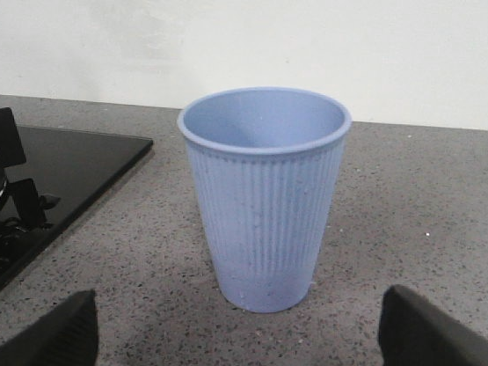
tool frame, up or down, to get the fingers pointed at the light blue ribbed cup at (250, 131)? up
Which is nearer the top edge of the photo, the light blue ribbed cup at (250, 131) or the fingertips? the light blue ribbed cup at (250, 131)
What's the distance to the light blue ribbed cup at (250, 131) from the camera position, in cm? 22.8
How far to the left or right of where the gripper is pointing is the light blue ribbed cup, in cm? 0.4 to the right
